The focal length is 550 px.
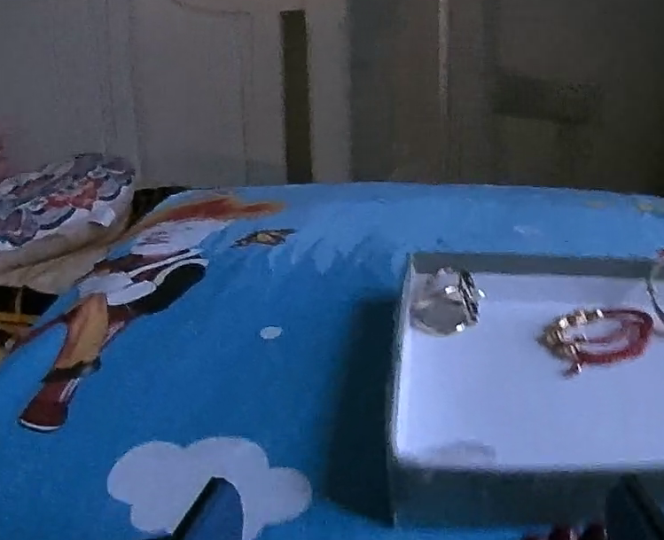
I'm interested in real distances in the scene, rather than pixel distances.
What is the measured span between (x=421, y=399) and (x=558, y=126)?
858 millimetres

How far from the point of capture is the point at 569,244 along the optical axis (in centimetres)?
40.5

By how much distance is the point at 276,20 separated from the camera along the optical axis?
931 millimetres

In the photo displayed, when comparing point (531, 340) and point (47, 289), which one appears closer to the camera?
point (531, 340)

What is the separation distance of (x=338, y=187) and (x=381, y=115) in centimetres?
49.1

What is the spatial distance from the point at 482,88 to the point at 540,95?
107 millimetres

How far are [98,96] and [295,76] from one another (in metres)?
0.429

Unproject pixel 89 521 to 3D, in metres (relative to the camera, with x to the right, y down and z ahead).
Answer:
(-0.101, 0.095, 0.187)

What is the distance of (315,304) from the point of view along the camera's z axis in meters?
0.335

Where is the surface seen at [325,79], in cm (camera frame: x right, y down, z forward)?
(-2.0, -34.3, 94.6)

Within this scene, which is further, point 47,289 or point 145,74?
point 145,74

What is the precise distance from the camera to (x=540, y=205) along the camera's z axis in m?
0.487

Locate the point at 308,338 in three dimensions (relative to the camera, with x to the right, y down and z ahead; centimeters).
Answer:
(-1.3, 3.7, 30.1)

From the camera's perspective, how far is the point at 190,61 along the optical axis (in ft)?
3.240

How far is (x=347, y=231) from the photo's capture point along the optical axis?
434 millimetres

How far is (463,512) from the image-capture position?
0.544ft

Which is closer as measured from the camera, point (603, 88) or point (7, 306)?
point (7, 306)

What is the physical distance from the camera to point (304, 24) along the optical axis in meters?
0.925

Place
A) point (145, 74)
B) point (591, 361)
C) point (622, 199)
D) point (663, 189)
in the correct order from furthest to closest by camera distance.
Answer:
point (145, 74) → point (663, 189) → point (622, 199) → point (591, 361)

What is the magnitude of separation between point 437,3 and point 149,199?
62.1cm

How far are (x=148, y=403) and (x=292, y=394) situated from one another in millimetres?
74

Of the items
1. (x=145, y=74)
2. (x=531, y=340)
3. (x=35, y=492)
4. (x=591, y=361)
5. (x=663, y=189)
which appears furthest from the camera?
(x=145, y=74)

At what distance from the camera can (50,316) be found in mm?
355
